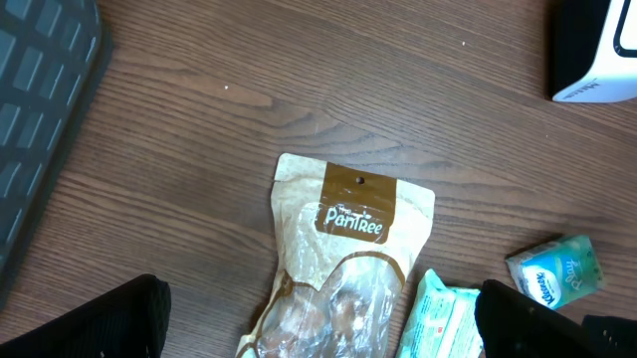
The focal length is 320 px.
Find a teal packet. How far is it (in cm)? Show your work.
Location: (555, 269)
Edges: (545, 244), (569, 301)
Size in pixels = sqrt((569 - 545)^2 + (301 - 244)^2) = 62 px
Actual size: about 5.5 cm
Distance from the camera = focal length * actual size / size in pixels = 320 * 5.5 / 62 = 28.4 cm
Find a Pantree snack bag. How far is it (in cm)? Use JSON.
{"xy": [354, 215], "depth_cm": 28.3}
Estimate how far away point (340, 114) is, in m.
0.311
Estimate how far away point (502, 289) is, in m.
0.085
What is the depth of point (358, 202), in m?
0.286
